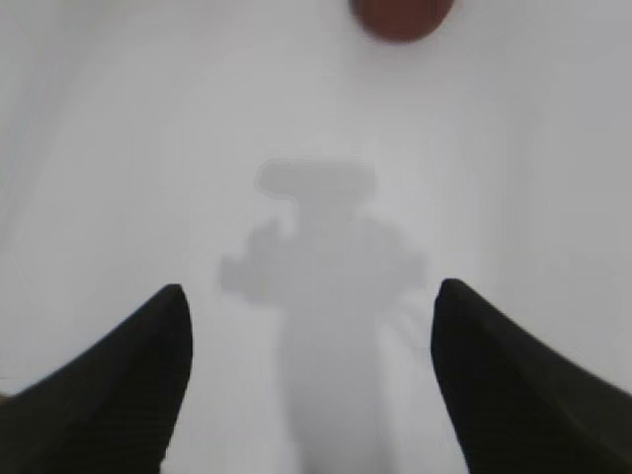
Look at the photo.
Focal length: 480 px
the depth at the surface at x=232, y=257 (millimetres)?
=> About 361 mm.
Given the surface at x=73, y=124 and the surface at x=458, y=249, return the one closer to the camera.
=> The nearer one is the surface at x=458, y=249.
What's the camera depth reading for the surface at x=368, y=42 (millimetres)?
=> 416 mm or so.
Tell me the distance between the surface at x=368, y=42 and the surface at x=458, y=249. Measure in millimetres.
=> Roughly 195 mm.
Find the distance between the surface at x=344, y=332 and the camera. Measure in millimetres.
=> Approximately 339 mm.
Q: distance between the surface at x=344, y=332 and the surface at x=511, y=103 (millimetres)?
=> Best guess: 223 mm.
